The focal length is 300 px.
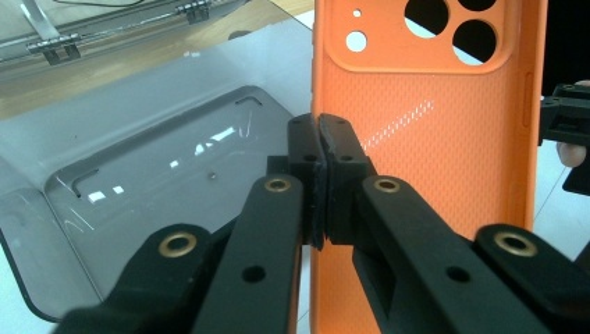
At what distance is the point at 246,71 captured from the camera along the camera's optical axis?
0.359m

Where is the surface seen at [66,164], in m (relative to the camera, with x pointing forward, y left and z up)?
(0.253, 0.193, 0.002)

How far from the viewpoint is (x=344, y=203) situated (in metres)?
0.082

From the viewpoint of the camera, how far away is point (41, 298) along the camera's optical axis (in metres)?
0.112

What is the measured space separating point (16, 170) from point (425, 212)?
31.3cm

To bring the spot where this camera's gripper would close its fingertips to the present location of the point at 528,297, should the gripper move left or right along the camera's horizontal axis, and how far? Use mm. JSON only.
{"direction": "right", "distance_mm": 32}

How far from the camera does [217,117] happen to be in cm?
30.9

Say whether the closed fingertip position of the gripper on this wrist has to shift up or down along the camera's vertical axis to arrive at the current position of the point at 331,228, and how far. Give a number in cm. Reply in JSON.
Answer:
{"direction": "down", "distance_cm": 2.1}

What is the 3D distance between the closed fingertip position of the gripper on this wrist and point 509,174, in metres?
0.091

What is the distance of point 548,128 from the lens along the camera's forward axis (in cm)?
14.8

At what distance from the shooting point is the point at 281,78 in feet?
1.149

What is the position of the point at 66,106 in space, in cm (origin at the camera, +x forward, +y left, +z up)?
(28.9, 22.1, 5.9)

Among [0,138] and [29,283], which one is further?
[0,138]

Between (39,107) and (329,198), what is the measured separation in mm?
327

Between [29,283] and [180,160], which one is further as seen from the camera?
[180,160]

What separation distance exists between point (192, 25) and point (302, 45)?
97mm

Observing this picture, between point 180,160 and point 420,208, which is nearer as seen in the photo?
point 420,208

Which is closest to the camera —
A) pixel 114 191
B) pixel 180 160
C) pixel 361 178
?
pixel 361 178

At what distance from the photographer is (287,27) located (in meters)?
0.273

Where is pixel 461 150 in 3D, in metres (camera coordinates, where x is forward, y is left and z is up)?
(0.130, -0.072, 0.007)

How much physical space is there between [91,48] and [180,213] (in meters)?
0.135

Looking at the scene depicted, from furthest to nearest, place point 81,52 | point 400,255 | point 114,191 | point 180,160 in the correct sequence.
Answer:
point 180,160, point 114,191, point 81,52, point 400,255

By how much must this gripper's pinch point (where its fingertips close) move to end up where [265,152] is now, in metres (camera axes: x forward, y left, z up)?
(0.185, 0.034, 0.010)

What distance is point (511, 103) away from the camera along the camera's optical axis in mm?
131

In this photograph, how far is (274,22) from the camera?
0.279 m

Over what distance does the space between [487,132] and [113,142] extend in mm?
287

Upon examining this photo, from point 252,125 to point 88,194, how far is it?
15.4cm
